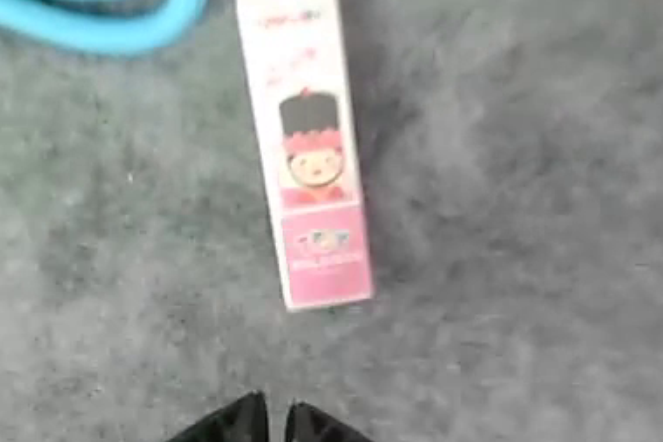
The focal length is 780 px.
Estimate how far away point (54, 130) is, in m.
0.143
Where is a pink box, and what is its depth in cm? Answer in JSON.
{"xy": [288, 6], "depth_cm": 12.5}
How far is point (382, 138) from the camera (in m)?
0.145
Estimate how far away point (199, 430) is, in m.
0.118
